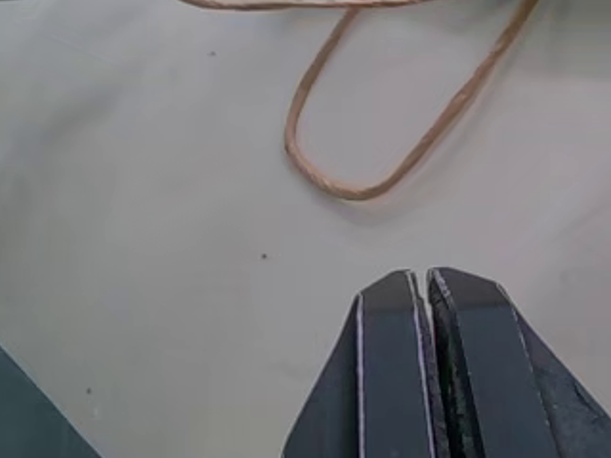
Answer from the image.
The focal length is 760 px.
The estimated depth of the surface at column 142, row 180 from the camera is 31.3 cm.
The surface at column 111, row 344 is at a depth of 27.5 cm.
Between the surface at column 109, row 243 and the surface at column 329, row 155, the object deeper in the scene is the surface at column 109, row 243.
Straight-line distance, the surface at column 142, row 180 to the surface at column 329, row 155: 9.6 cm.
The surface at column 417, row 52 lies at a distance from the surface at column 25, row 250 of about 19.8 cm.
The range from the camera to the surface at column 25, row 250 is 34.4 cm.
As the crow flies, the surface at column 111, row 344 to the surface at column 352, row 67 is 13.1 cm.
